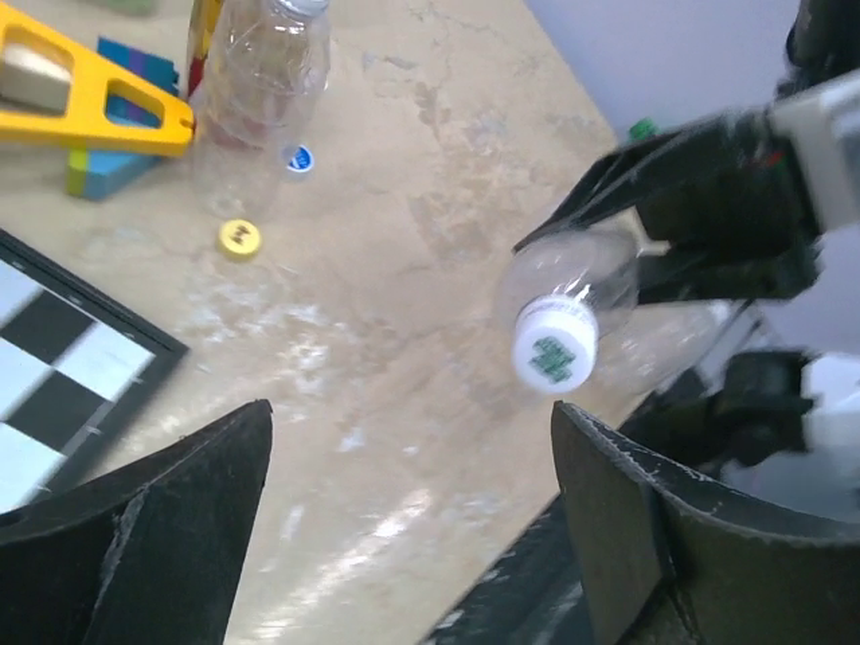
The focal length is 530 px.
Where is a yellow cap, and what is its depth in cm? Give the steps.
Pixel: (239, 241)
Opposite edges: (219, 239), (261, 239)
Apparent size = 261 − 219 = 42 px
True size ≈ 2.9 cm
Distance from the camera = focal length × true size / apparent size = 530 × 2.9 / 42 = 36.6 cm
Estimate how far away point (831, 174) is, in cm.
20.9
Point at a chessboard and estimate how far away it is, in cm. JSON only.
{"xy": [85, 362], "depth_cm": 30.0}
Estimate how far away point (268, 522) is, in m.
0.34
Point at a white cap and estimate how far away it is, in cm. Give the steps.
Pixel: (554, 355)
Opposite edges: (513, 345), (595, 345)
Apparent size = 595 − 513 = 82 px
True size ≈ 2.8 cm
Distance from the camera = focal length × true size / apparent size = 530 × 2.8 / 82 = 18.1 cm
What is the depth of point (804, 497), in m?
0.61
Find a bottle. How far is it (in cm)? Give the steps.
Pixel: (266, 61)
Opposite edges: (201, 87), (309, 119)
Apparent size = √((309 − 201)² + (119 − 87)²) = 113 px
True size ≈ 6.2 cm
Distance from the camera = focal length × true size / apparent size = 530 × 6.2 / 113 = 29.1 cm
